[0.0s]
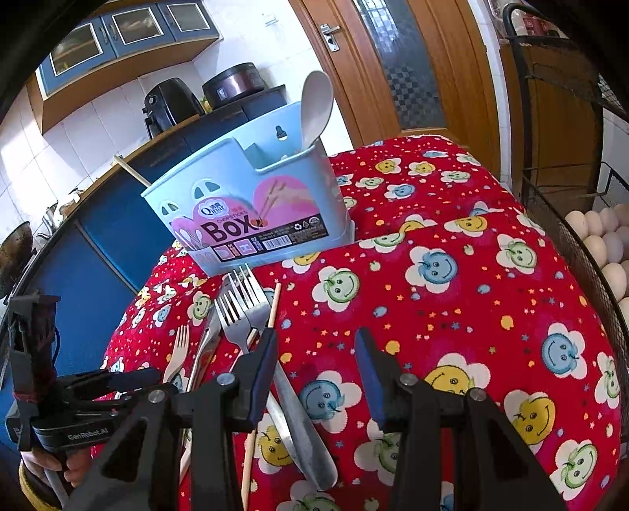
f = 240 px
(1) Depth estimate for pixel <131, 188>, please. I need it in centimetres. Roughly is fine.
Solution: 53 cm from the camera.
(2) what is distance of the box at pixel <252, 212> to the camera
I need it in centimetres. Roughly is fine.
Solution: The camera is 19 cm from the box at pixel <252, 212>.
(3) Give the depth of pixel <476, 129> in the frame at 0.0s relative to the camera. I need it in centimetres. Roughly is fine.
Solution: Approximately 89 cm.
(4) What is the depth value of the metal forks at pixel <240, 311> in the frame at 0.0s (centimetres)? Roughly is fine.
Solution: The camera is 21 cm from the metal forks at pixel <240, 311> in the frame at 0.0s.
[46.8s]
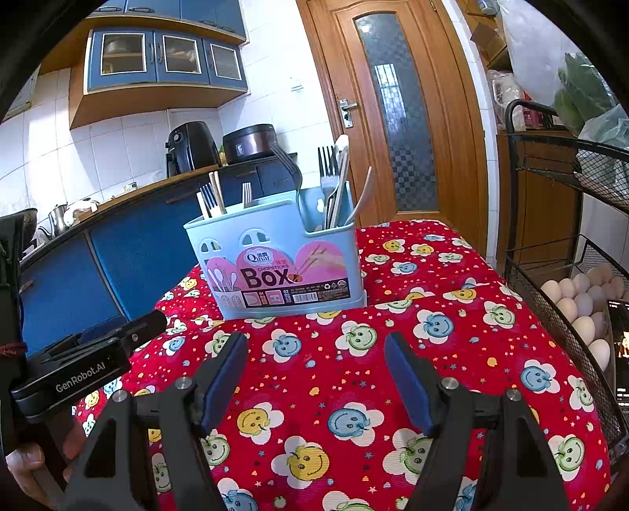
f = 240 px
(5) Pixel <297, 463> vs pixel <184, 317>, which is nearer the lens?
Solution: Pixel <297, 463> is closest.
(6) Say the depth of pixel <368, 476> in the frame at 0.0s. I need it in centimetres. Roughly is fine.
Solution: It's about 9 cm away.
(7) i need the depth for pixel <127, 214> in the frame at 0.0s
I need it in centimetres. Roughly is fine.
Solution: About 53 cm from the camera.
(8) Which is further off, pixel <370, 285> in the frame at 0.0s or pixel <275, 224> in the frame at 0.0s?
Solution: Pixel <275, 224> in the frame at 0.0s is further.
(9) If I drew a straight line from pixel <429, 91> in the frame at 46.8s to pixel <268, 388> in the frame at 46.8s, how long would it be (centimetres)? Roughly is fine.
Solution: My estimate is 145 cm.
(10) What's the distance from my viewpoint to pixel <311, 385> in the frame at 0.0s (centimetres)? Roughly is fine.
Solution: Approximately 14 cm.
